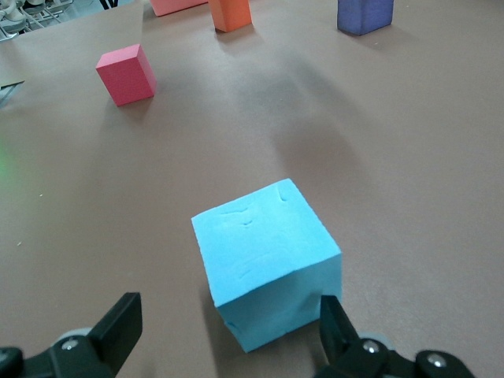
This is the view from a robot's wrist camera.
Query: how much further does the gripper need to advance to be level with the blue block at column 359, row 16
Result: 298 mm
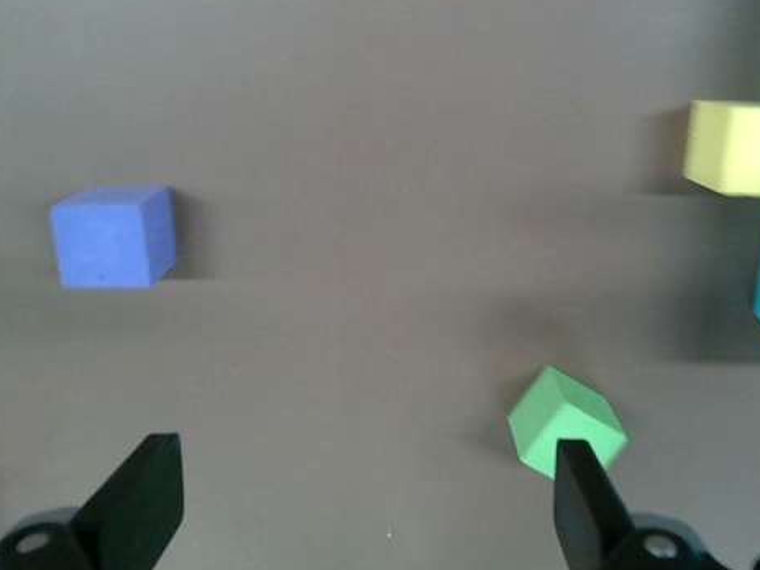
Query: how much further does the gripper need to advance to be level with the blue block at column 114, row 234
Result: 275 mm
